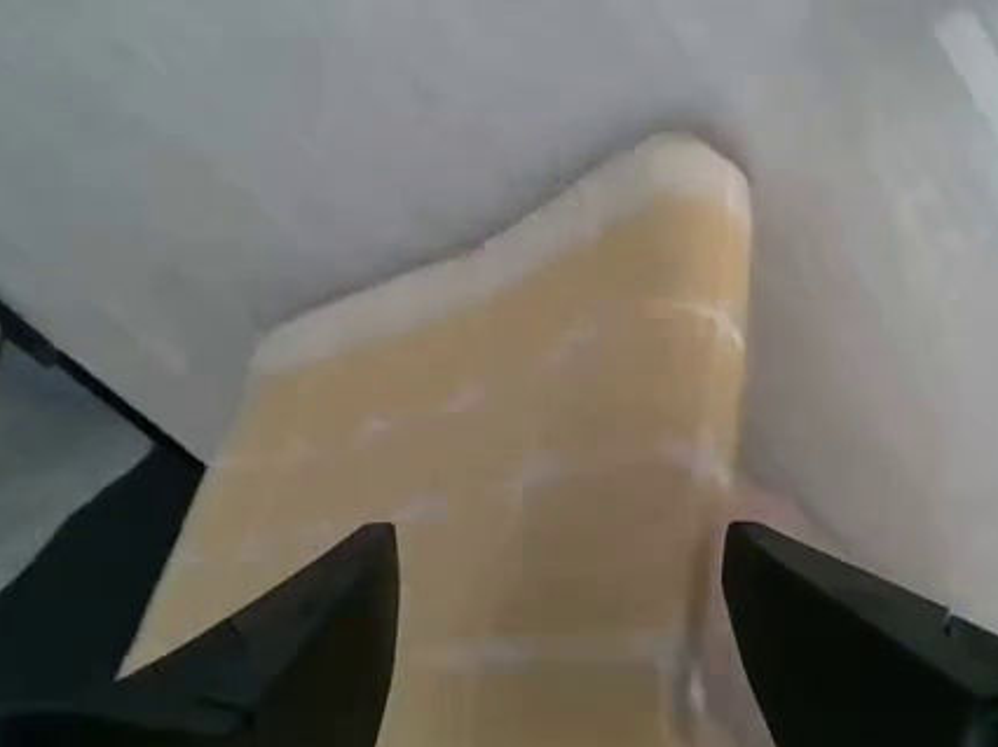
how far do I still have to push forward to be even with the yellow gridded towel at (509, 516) 4.5 centimetres
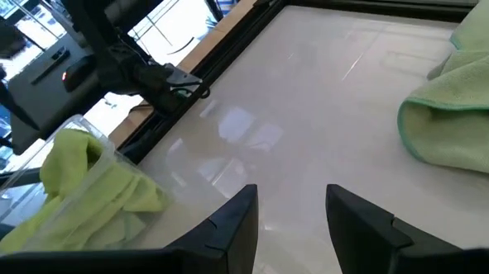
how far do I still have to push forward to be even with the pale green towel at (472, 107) 18.5 centimetres
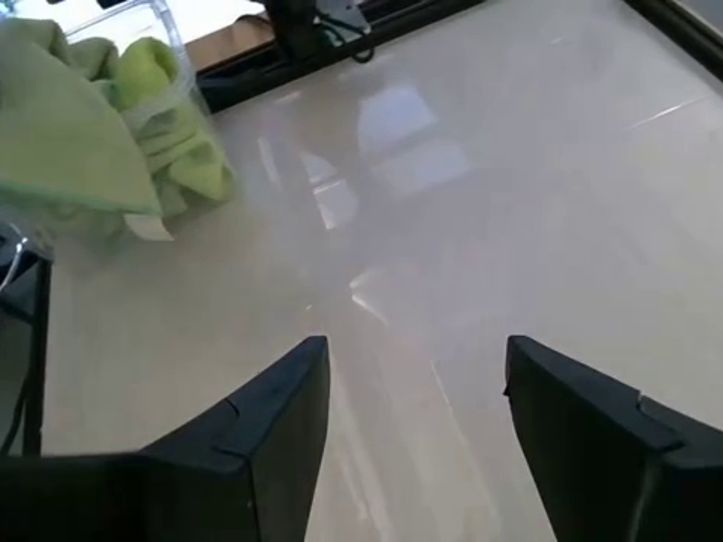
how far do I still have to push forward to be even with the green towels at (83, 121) 33.4 centimetres
